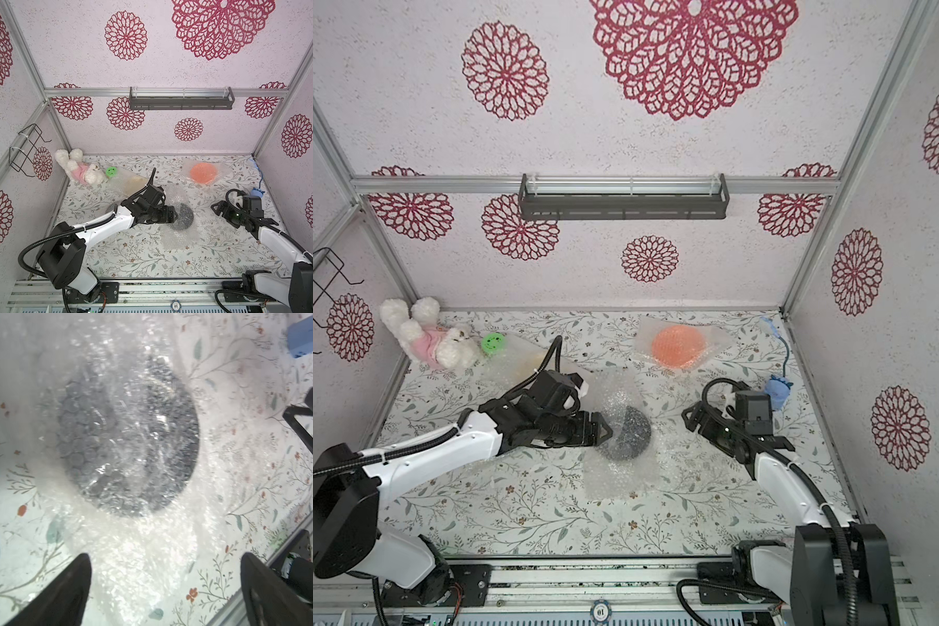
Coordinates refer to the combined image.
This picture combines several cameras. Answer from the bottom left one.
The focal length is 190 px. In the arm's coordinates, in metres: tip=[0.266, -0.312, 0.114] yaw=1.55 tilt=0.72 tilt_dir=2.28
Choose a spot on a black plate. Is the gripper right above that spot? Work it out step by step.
Black plate: at (127, 439)
Going straight down, the gripper lands at: (111, 509)
Offset right in the picture ≈ 0.016 m
Offset up in the picture ≈ 0.064 m
Picture right, in the arm's axes = (cos(yaw), sin(yaw)) = (cos(1.55), sin(1.55)) = (0.021, 1.000)
Picture up, in the arm's axes = (-sin(yaw), cos(yaw)) = (-1.000, 0.021)
Move = offset right × picture right + offset up × picture up = 0.016 × (0.021, 1.000) + 0.064 × (-1.000, 0.021) = (-0.064, 0.017) m
Goal = tip + move = (0.266, -0.312) + (-0.064, 0.017) = (0.202, -0.295) m
Length of the move = √((-0.064)² + 0.017²) = 0.066 m
Lined up (within 0.02 m)? 0.066 ≥ 0.02, so no
